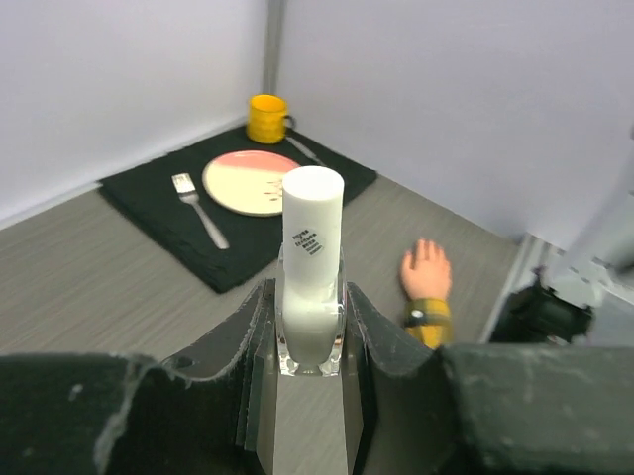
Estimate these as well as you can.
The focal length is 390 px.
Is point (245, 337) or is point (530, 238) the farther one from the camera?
Point (530, 238).
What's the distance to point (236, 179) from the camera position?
774 mm.
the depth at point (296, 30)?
893 mm.
